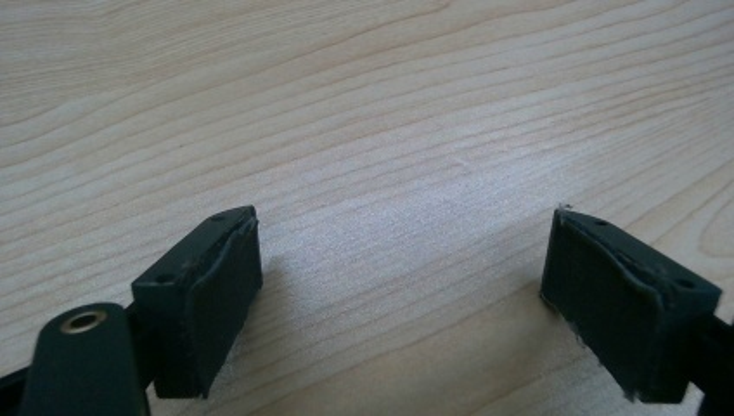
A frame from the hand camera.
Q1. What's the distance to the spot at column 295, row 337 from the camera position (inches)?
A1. Roughly 3.9 inches from the viewpoint.

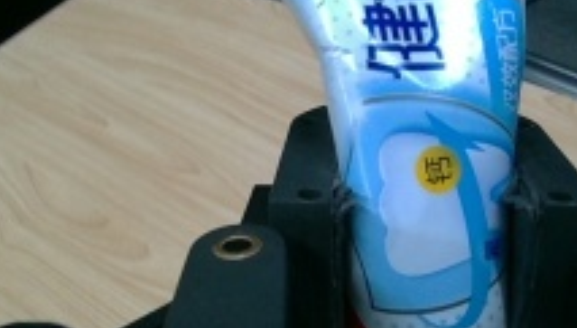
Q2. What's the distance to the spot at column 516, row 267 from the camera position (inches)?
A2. Roughly 3.2 inches from the viewpoint.

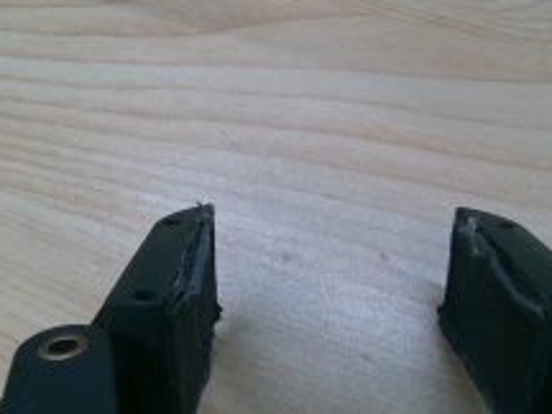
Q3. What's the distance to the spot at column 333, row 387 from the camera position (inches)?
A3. Roughly 4.0 inches from the viewpoint.

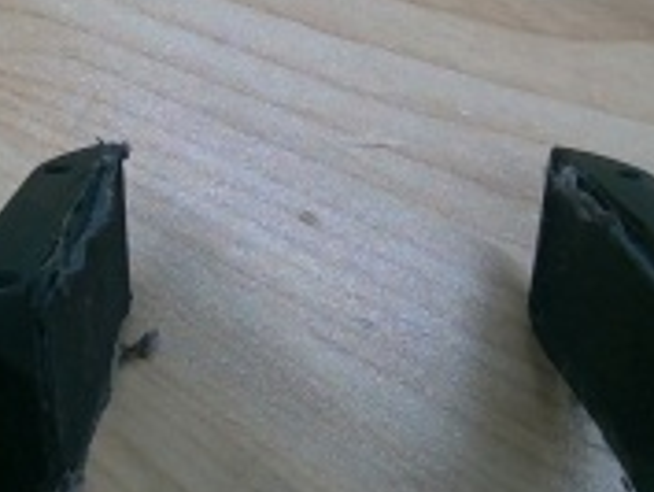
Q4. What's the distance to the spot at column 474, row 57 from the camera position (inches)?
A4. Roughly 5.0 inches from the viewpoint.

